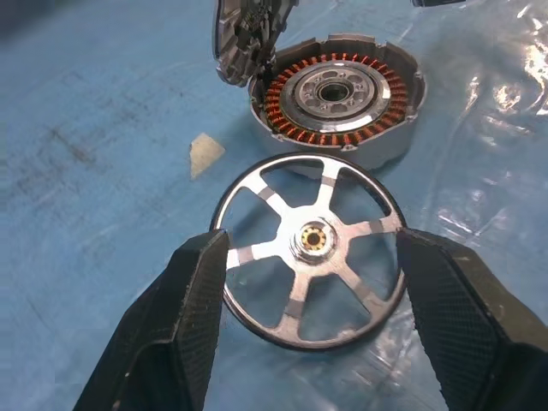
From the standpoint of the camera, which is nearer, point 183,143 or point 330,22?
point 183,143

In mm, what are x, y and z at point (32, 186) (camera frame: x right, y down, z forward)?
(-155, -14, 213)

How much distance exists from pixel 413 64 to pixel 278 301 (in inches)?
5.62

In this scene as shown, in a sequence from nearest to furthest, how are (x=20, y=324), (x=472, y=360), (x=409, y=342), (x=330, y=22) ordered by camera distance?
(x=472, y=360) → (x=409, y=342) → (x=20, y=324) → (x=330, y=22)

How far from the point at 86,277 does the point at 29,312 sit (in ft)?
0.10

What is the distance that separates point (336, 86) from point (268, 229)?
0.293ft

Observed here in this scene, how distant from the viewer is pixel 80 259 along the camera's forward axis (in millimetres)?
178

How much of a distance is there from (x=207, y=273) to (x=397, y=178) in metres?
0.13

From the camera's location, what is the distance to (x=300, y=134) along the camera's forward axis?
17.3 cm

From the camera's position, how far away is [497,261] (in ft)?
0.49

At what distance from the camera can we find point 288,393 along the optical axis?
0.433ft

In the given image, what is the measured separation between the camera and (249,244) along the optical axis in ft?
0.55

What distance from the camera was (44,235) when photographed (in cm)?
19.1

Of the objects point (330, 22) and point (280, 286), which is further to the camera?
point (330, 22)

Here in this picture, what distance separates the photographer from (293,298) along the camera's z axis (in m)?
0.13

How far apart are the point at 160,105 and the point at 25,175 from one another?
0.10 m

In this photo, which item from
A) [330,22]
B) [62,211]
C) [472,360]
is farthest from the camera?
[330,22]

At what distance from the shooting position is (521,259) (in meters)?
0.15

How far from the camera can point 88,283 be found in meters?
0.17

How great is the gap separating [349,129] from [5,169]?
0.746 ft

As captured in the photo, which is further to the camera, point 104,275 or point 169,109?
point 169,109

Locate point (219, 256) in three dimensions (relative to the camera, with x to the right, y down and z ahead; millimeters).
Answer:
(-16, 14, 95)

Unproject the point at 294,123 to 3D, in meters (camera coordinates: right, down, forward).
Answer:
(0.010, -0.045, 0.180)
